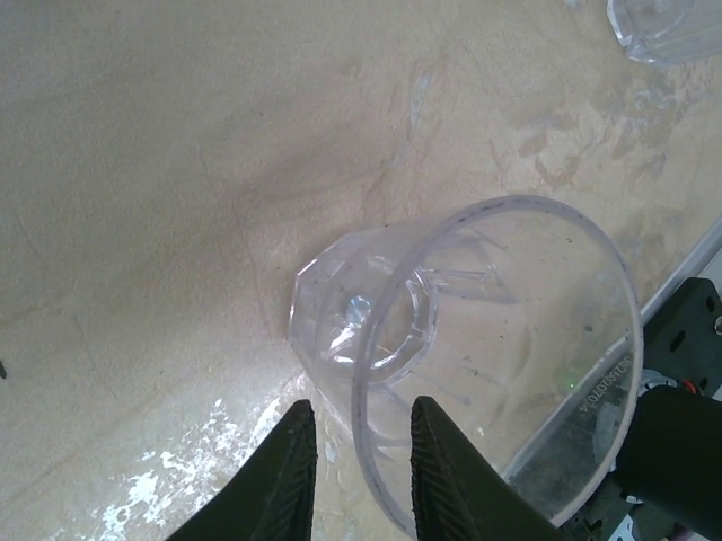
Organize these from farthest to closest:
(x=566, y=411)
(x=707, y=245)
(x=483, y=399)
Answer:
(x=707, y=245), (x=566, y=411), (x=483, y=399)

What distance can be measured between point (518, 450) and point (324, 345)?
0.402ft

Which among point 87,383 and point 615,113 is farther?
point 615,113

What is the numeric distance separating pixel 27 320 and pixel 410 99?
0.16m

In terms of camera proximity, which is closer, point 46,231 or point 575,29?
point 46,231

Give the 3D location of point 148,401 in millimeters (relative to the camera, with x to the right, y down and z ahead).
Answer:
(-72, 47, 152)

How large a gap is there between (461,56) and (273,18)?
0.270ft

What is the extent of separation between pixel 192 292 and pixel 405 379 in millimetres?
95

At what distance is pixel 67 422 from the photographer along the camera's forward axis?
0.14 metres

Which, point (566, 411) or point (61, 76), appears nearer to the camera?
point (61, 76)

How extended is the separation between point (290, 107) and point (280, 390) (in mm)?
107

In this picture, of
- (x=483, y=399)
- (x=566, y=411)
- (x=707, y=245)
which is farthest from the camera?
(x=707, y=245)

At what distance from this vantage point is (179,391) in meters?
0.15

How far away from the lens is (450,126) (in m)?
0.19

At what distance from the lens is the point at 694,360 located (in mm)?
260

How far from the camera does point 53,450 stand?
14.1 cm

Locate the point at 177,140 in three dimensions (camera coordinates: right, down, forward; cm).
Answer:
(-6.1, -4.3, 14.9)

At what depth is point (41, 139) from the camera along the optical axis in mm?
134

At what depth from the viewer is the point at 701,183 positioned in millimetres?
262

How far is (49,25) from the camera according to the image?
132 millimetres

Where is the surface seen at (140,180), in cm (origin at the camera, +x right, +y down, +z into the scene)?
(-7.2, -2.9, 14.5)

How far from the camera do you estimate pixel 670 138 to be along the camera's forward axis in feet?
0.81

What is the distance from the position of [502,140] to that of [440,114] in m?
0.04
